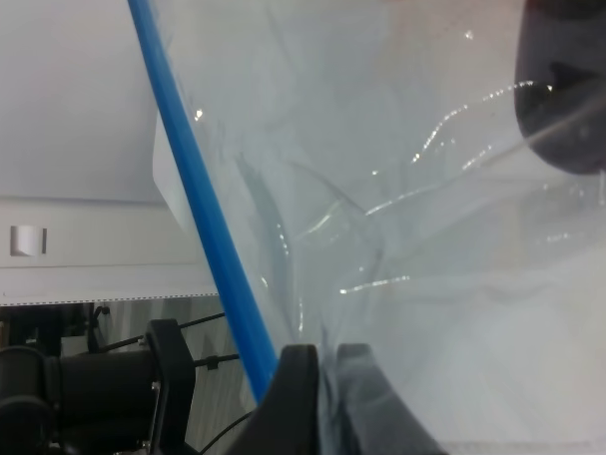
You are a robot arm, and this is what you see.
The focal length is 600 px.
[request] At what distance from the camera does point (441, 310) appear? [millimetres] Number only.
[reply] 302
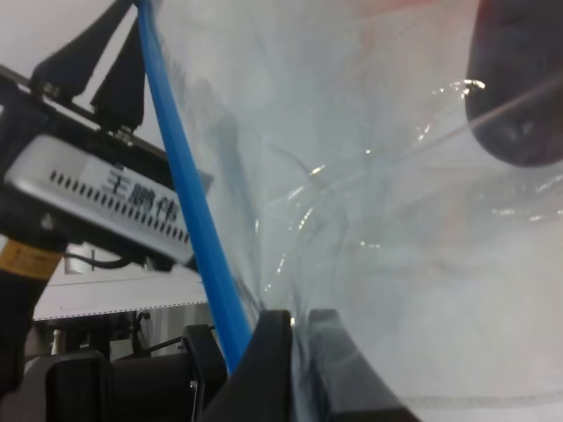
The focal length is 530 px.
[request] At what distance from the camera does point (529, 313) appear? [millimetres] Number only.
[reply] 238
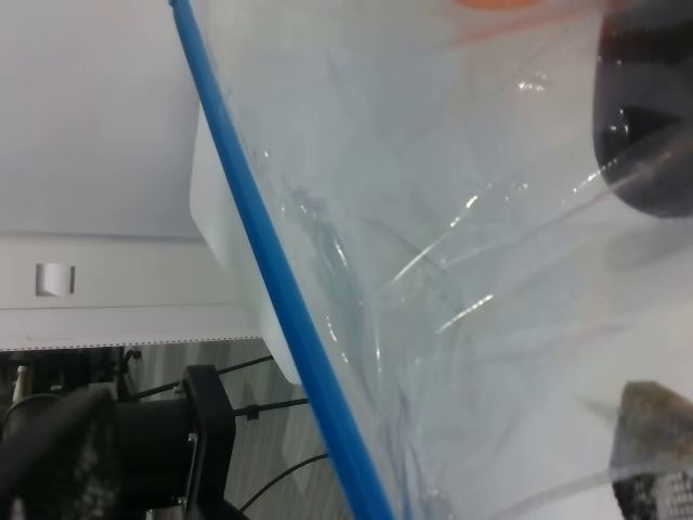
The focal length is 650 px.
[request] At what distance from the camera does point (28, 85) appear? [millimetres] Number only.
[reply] 767
